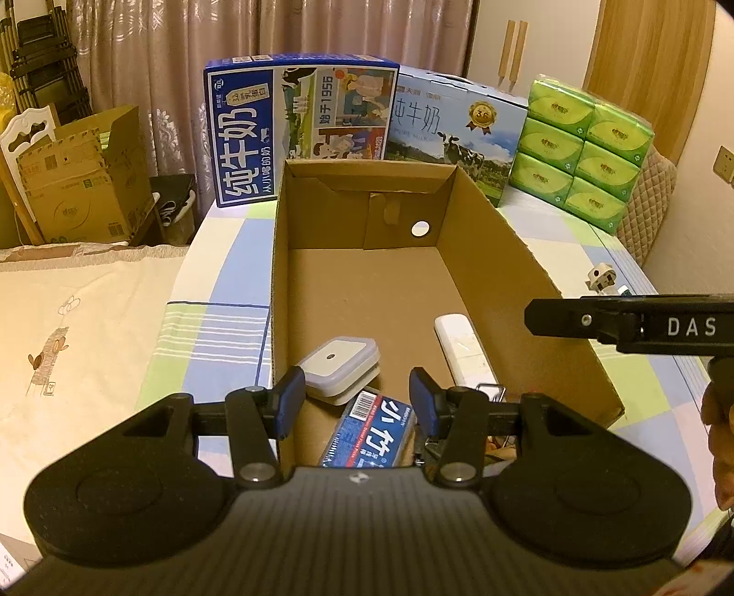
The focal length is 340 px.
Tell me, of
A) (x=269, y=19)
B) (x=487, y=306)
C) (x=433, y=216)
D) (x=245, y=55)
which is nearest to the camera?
(x=487, y=306)

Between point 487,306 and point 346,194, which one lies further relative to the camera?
point 346,194

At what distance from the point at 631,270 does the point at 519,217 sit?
0.26 metres

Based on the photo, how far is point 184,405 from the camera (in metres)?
0.08

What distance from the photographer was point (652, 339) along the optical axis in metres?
0.10

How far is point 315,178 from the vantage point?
1.231ft

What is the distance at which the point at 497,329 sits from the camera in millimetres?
325

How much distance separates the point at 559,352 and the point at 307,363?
209 mm

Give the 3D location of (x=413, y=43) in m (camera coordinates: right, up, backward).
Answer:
(0.225, 1.022, -1.139)

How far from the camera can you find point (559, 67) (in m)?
0.64

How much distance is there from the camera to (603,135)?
1.576 ft

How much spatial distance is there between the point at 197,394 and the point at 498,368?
29.5 centimetres

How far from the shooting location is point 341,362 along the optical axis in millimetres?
268

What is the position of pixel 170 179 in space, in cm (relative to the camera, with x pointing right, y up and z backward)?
(-90.6, 53.8, -141.7)

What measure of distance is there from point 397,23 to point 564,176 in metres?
1.02

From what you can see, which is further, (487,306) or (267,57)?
(267,57)

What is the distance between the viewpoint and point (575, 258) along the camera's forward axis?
504 millimetres

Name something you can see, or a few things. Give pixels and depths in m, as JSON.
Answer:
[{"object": "open cardboard box", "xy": [482, 256], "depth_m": 0.353}, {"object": "bed", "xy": [220, 284], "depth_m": 0.391}, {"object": "remote control", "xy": [464, 348], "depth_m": 0.335}, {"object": "small printed box", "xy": [367, 431], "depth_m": 0.249}]
